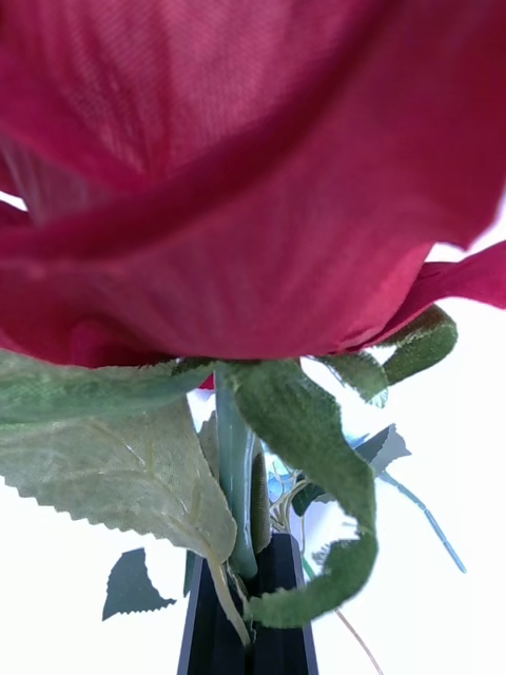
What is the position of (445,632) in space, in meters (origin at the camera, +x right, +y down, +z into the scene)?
(0.156, 0.237, 0.329)

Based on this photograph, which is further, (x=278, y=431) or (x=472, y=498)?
(x=472, y=498)

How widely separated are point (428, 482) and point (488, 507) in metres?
0.069

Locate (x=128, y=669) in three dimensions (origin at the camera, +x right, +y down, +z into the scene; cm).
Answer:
(-7.6, 20.6, 25.3)

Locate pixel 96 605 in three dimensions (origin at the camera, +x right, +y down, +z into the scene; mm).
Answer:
(-97, 169, 257)

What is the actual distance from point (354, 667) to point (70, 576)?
21.4 cm

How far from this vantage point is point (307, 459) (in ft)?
0.248

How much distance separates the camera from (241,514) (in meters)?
0.089

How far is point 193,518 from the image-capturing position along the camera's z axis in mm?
78

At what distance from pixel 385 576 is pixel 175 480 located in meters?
0.320

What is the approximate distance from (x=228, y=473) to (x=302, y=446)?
2.0 centimetres

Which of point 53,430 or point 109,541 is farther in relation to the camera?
point 109,541

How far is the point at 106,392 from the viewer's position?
0.226 feet

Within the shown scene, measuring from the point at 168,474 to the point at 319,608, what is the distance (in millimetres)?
40

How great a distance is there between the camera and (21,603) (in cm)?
24.5

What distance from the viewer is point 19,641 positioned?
24.0cm

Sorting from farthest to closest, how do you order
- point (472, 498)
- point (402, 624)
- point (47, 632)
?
1. point (472, 498)
2. point (402, 624)
3. point (47, 632)

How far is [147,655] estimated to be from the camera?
0.259 metres

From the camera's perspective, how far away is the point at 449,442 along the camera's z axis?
380mm

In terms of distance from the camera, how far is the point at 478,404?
40.3 centimetres

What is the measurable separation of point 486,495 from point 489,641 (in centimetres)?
11.5

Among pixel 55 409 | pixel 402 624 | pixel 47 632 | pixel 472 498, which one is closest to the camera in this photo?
pixel 55 409

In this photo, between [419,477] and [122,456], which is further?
[419,477]
